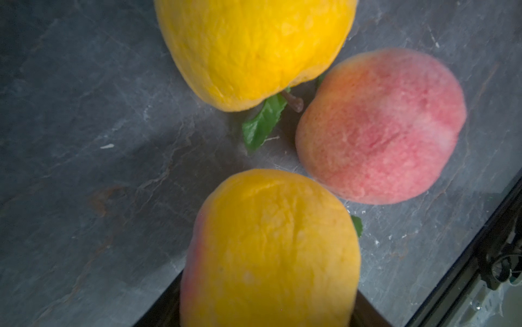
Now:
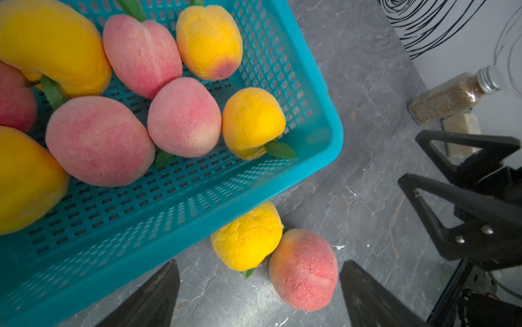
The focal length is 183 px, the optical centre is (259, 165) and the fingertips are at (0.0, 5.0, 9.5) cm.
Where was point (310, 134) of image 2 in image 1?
out of view
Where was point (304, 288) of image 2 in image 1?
[404, 145]
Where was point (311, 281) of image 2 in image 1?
[422, 131]
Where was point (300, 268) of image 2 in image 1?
[395, 102]
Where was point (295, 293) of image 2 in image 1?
[377, 157]
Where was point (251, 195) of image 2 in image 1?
out of view
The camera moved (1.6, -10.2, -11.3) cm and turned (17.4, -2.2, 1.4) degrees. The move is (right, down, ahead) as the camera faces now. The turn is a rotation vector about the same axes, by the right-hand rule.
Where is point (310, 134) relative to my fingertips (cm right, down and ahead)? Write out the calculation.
Same point in image 1: out of view, so can't triangulate
Estimated depth ≈ 20.4 cm
Right of the camera ≈ 5.8 cm
Down from the camera ≈ -3.2 cm
From the fingertips = (right, down, depth) - fingertips = (5.8, -3.2, 20.4) - (0.0, 5.0, 9.5) = (5.8, -8.2, 10.9) cm
Between the fingers? no
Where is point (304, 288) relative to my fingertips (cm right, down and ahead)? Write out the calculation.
Same point in image 1: (404, 145)
Lens distortion: small
With the camera's turn undone = (404, 145) rotated by (-17.4, 2.2, -1.4) degrees = (418, 198)
Disparity in x = 418 - 304 = 114 px
Pixels from centre = 418 - 259 = 159 px
Depth = (focal length × move right - pixels from centre × move ahead) / disparity = (183 × 1.6 - 159 × (-11.3)) / 114 = (292.8 - (-1796.7)) / 114 = 2089.5 / 114 = 18.3 cm
Right of the camera ≈ 4.5 cm
Down from the camera ≈ 11.5 cm
From the fingertips = (right, down, depth) - fingertips = (4.5, 11.5, 18.3) - (0.0, 5.0, 9.5) = (4.5, 6.5, 8.8) cm
Between the fingers? no
